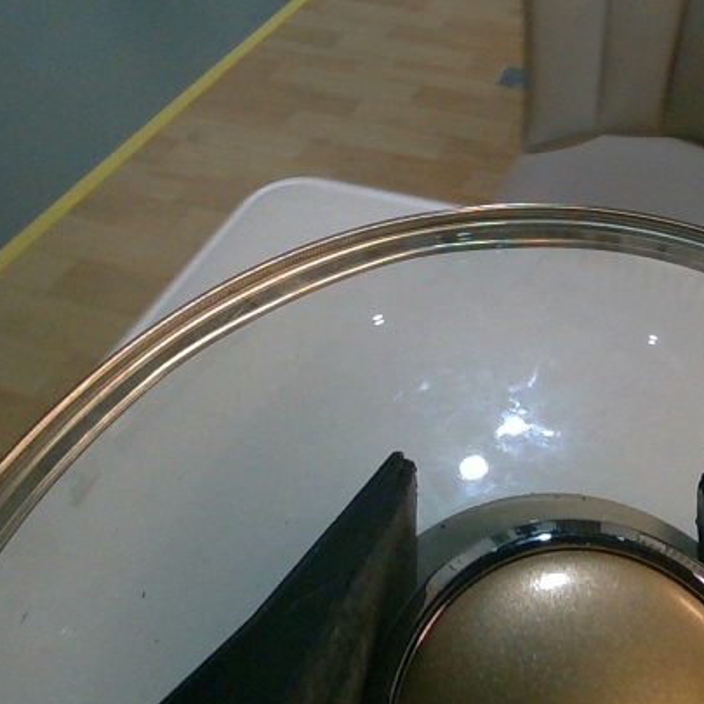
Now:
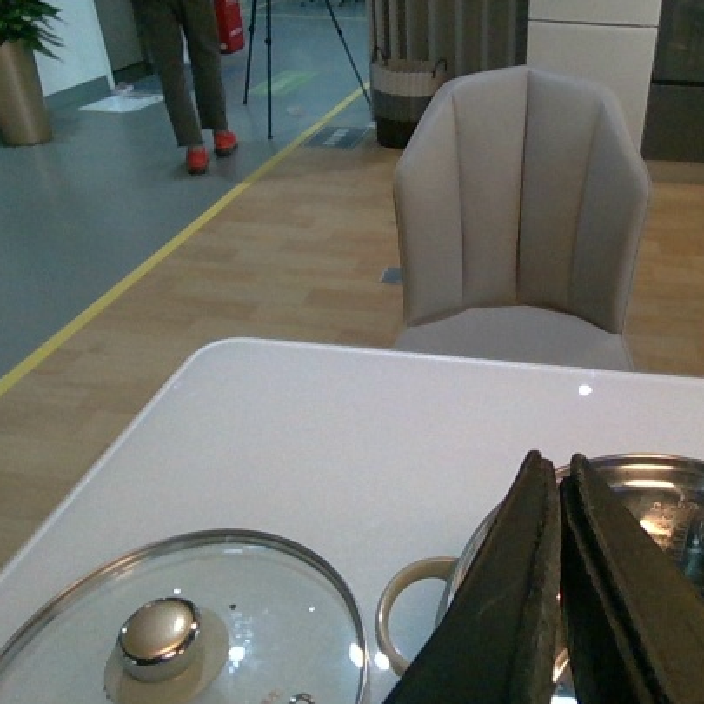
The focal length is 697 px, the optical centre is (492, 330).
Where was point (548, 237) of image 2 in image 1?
out of view
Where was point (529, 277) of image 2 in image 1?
[681, 103]
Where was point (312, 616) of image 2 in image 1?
hidden
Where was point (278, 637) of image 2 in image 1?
hidden
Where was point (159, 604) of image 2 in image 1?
hidden
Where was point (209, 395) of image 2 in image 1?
[266, 258]
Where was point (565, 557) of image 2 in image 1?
on the gripper
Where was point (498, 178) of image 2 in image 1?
out of view
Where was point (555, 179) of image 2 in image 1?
out of view
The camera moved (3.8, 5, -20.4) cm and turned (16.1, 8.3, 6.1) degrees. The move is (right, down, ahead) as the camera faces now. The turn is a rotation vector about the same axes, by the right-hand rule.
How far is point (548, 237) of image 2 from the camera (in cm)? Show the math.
In image 1: out of view, so can't triangulate
Depth by eye ≈ 141.5 cm
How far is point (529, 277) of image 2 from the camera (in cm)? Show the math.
In image 1: (681, 103)
Lens distortion: small
With the camera's turn undone = (681, 103) rotated by (-16.1, -8.3, -6.1) degrees = (556, 297)
Disparity in x = 556 − 529 = 27 px
Pixels from centre = 556 − 492 = 64 px
Depth = (focal length × move right − pixels from centre × move ahead) / disparity = (697 × 3.8 − 64 × (-20.4)) / 27 = (2648.6 − (-1305.6)) / 27 = 3954.2 / 27 = 146.5 cm
